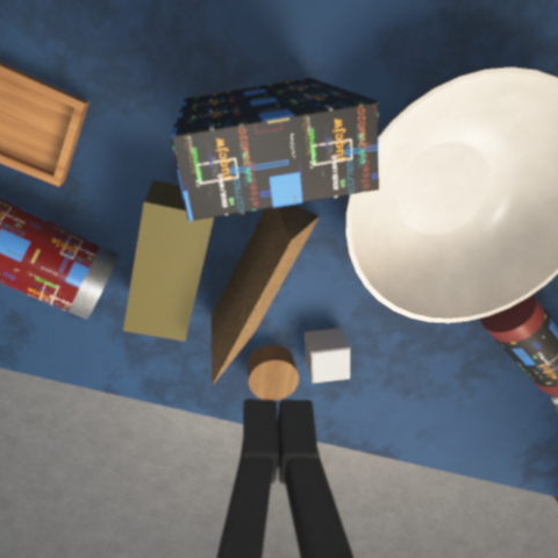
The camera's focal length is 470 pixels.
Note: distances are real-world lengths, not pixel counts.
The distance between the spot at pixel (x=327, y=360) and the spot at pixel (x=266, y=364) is 0.053 m.
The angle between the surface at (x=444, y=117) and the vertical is 55°.
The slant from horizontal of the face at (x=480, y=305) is 71°.
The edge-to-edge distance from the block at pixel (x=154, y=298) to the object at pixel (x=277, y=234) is 0.023 m.
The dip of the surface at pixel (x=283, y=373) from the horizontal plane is 0°.
